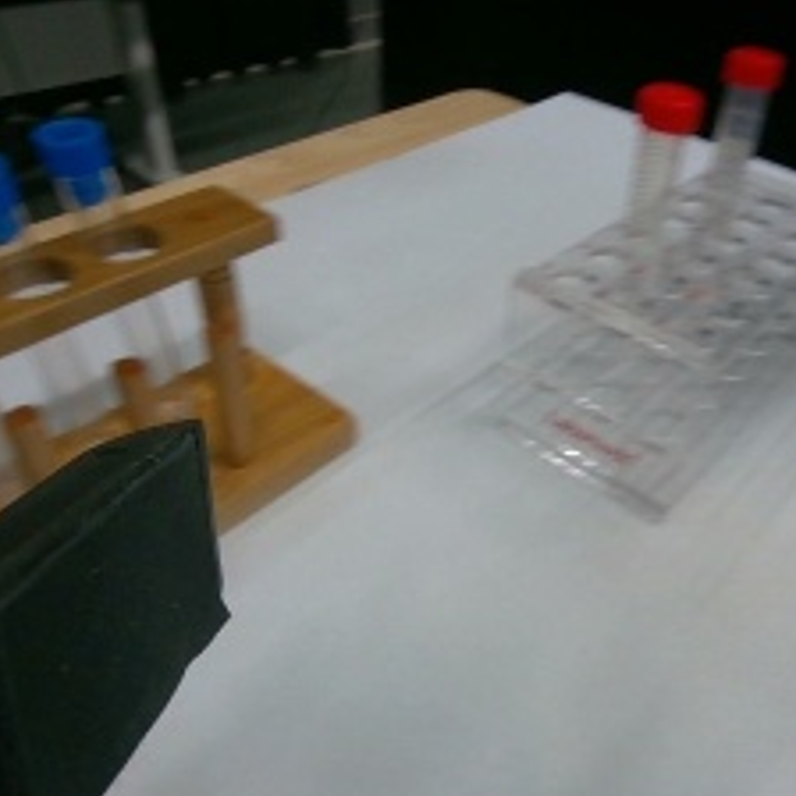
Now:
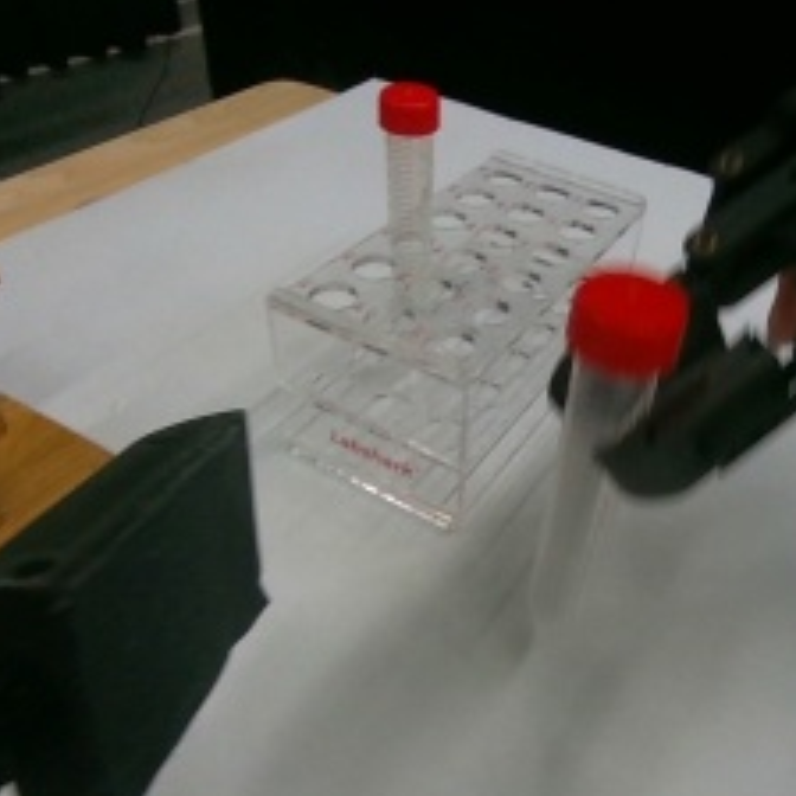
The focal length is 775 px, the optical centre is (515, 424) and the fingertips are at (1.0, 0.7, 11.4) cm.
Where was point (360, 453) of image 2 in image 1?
[574, 435]
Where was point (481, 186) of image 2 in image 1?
[703, 194]
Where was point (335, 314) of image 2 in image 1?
[579, 296]
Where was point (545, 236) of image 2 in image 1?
[769, 246]
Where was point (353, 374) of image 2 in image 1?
[570, 359]
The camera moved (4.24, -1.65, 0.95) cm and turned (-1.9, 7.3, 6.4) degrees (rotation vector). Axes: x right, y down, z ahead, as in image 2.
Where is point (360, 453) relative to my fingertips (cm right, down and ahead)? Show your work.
Same point in image 1: (574, 435)
Lens distortion: small
Without the rotation = (574, 435) rotated by (1.9, -7.3, -6.4) degrees = (475, 408)
Disparity in x = 475 - 360 = 115 px
Pixels from centre = 475 - 515 = -40 px
Depth = (focal length * move right - pixels from centre * move ahead) / disparity = (775 * 4.24 - (-40) * 0.95) / 115 = (3286 - (-38)) / 115 = 3324 / 115 = 28.9 cm
Right of the camera = (x - centre x) * depth / focal length = (360 - 515) * 28.9 / 775 = -5.8 cm
Down from the camera = (y - centre y) * depth / focal length = (453 - 424) * 28.9 / 775 = 1.1 cm
Offset = (right, down, depth) - fingertips = (-5.8, 1.1, 28.9) - (1.0, 0.7, 11.4) = (-6.8, 0.4, 17.5) cm
Between the fingers? no
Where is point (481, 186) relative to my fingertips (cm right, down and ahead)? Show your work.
Same point in image 1: (703, 194)
Lens distortion: small
Without the rotation = (703, 194) rotated by (1.9, -7.3, -6.4) degrees = (575, 157)
Disparity in x = 575 - 481 = 94 px
Pixels from centre = 575 - 515 = 60 px
Depth = (focal length * move right - pixels from centre * move ahead) / disparity = (775 * 4.24 - 60 * 0.95) / 94 = (3286 - 57) / 94 = 3229 / 94 = 34.4 cm
Right of the camera = (x - centre x) * depth / focal length = (481 - 515) * 34.4 / 775 = -1.5 cm
Down from the camera = (y - centre y) * depth / focal length = (186 - 424) * 34.4 / 775 = -10.6 cm
Offset = (right, down, depth) - fingertips = (-1.5, -10.6, 34.4) - (1.0, 0.7, 11.4) = (-2.5, -11.3, 23.0) cm
Between the fingers? no
